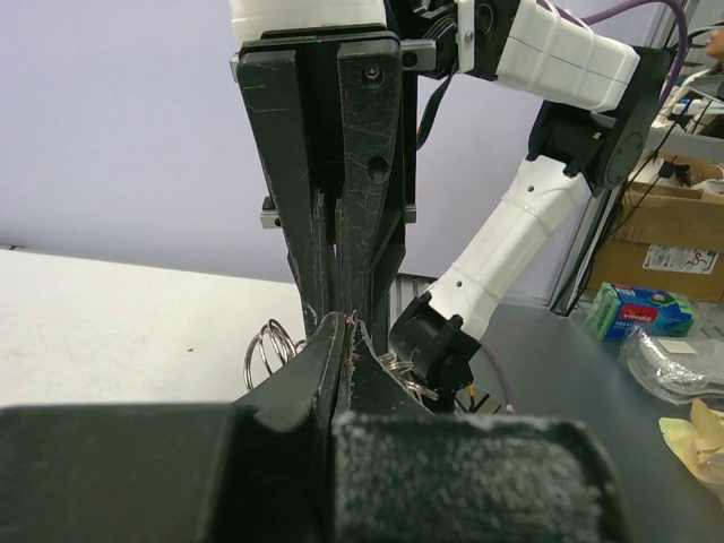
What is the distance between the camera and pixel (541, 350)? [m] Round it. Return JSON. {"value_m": 0.67}
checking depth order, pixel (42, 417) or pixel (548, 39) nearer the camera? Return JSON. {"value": "pixel (42, 417)"}
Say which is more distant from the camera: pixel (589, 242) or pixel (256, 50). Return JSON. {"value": "pixel (589, 242)"}
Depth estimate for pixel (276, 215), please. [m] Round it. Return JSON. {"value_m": 0.18}
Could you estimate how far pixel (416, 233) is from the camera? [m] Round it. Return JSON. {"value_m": 0.76}
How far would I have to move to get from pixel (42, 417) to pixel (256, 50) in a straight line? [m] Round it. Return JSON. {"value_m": 0.16}
